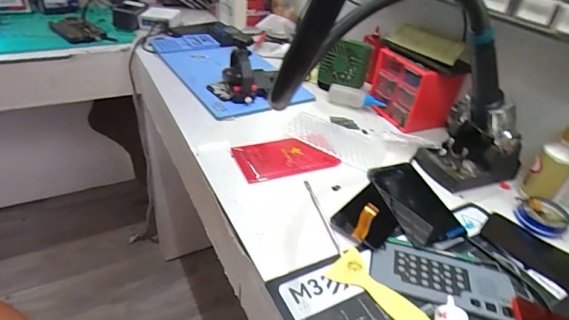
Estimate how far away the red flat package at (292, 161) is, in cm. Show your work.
Edge pixels: (243, 175), (339, 159)
Real size: about 14.9 cm
Size in pixels = sqrt((339 - 243)^2 + (175 - 159)^2) = 97 px
Focal length: about 370 px
Distance from the camera = focal length * real size / size in pixels = 370 * 14.9 / 97 = 56.8 cm
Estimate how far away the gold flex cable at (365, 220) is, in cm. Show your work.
Edge pixels: (373, 205), (356, 240)
Real size: about 4.7 cm
Size in pixels = sqrt((373 - 356)^2 + (240 - 205)^2) = 39 px
Distance from the camera = focal length * real size / size in pixels = 370 * 4.7 / 39 = 44.6 cm
